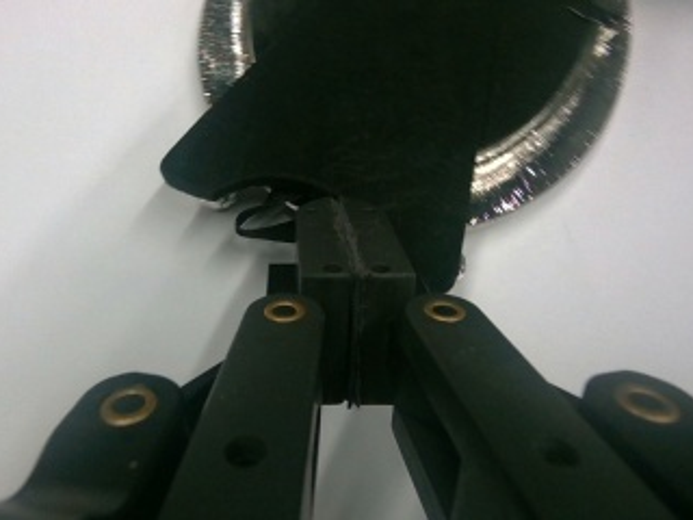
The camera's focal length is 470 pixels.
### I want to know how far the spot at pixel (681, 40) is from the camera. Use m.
0.171 m

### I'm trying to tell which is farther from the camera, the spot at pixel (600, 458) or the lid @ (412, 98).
the lid @ (412, 98)

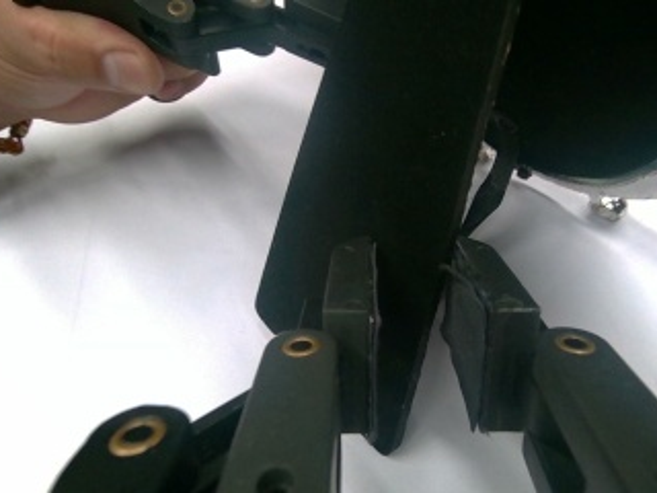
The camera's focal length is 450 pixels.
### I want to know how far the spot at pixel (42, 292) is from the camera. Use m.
0.198 m

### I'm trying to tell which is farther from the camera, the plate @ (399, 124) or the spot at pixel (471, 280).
the plate @ (399, 124)

